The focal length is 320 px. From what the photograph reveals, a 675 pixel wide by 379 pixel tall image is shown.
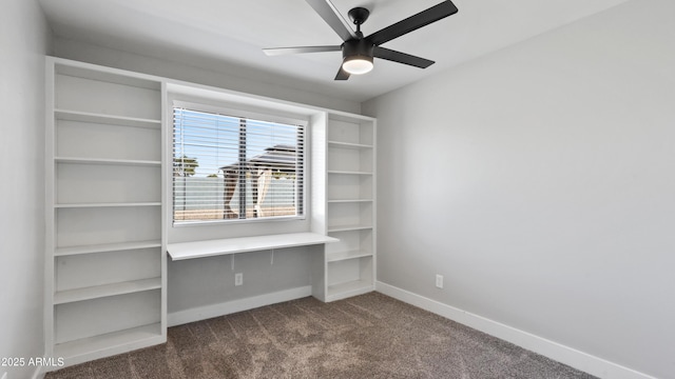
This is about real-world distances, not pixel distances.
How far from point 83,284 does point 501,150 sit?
3.64m

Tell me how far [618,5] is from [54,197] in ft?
13.4

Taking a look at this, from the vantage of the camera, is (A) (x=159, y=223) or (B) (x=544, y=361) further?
(A) (x=159, y=223)

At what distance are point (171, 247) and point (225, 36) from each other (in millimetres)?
1848

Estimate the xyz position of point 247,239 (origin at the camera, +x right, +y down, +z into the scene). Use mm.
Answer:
(-924, 513, 3293)

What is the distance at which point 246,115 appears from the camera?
3436mm

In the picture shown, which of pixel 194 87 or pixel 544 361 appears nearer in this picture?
pixel 544 361

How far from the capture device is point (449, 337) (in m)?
2.78

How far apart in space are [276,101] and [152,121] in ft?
3.86

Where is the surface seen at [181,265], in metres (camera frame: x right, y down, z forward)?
(-1.48, 0.73, 3.06)

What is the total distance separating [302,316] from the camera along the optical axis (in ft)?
10.6

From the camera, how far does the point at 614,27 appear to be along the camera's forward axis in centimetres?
214

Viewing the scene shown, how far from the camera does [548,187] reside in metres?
2.48

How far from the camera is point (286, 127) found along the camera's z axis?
373 centimetres

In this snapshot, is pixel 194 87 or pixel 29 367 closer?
pixel 29 367

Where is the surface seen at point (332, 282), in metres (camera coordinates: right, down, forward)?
(-0.06, 1.16, 3.99)

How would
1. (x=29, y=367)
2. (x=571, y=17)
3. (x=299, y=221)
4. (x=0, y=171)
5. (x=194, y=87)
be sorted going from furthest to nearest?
(x=299, y=221)
(x=194, y=87)
(x=571, y=17)
(x=29, y=367)
(x=0, y=171)

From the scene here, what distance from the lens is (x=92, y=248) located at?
2.42m

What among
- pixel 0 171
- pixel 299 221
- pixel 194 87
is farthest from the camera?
pixel 299 221

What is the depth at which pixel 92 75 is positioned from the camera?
8.23ft

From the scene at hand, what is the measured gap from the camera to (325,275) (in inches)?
141

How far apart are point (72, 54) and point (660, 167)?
169 inches

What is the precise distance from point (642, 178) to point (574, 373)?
1.40 meters
